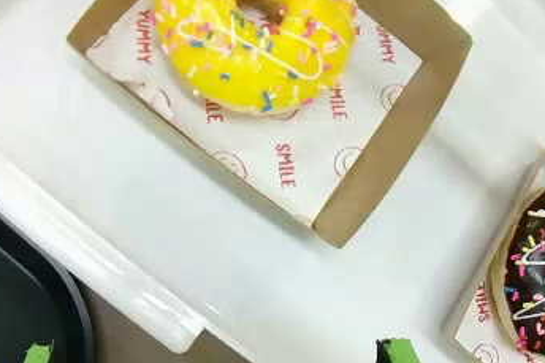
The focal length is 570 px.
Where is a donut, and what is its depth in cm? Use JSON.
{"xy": [254, 67], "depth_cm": 23.2}
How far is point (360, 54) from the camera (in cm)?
27.7
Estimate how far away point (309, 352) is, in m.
0.251
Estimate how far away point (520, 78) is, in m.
0.303
